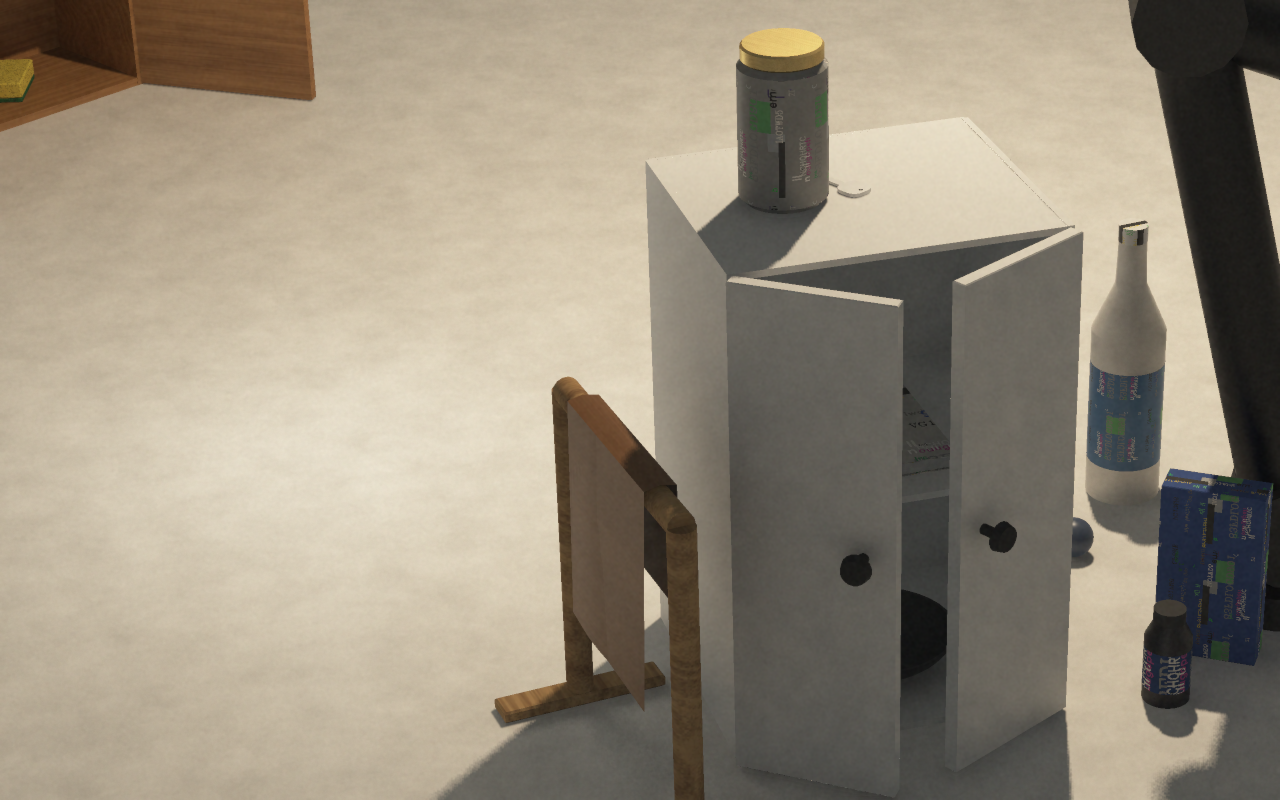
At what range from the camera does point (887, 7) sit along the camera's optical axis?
451.1 cm

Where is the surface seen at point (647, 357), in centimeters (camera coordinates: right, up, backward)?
(0.9, 4.9, -350.2)

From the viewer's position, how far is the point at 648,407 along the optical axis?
3391 mm

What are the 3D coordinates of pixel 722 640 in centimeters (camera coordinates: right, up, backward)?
(7.4, -21.7, -275.2)

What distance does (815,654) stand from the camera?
266.6 centimetres

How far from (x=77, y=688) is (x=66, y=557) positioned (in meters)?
0.257

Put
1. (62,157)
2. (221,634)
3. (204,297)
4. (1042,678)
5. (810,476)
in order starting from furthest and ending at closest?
(62,157), (204,297), (221,634), (1042,678), (810,476)

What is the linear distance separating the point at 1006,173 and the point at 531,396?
859mm

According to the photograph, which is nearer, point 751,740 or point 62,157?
point 751,740

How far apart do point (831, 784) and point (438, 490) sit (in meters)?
0.688

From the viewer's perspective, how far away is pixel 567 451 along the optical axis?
8.969 ft

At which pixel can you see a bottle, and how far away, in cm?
[1167,657], 279.3 cm

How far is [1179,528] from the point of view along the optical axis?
2842 mm

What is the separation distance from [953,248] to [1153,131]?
153.7cm

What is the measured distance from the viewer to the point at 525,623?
117.69 inches

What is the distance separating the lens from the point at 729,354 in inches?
100.95

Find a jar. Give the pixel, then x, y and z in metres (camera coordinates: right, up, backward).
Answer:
[782,120], at (0.122, 0.239, -2.608)

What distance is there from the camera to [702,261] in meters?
2.619

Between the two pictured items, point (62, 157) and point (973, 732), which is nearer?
point (973, 732)
